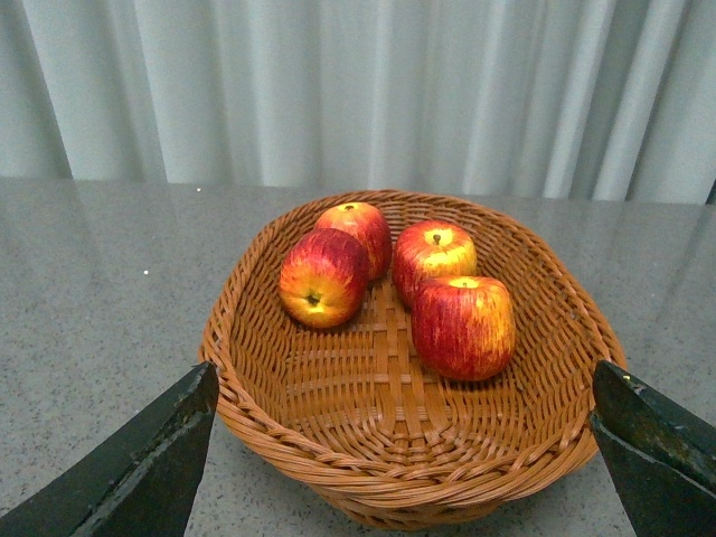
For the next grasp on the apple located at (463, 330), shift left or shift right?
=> right
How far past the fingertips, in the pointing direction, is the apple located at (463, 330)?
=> about 5.3 in
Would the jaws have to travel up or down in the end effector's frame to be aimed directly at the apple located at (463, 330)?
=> down
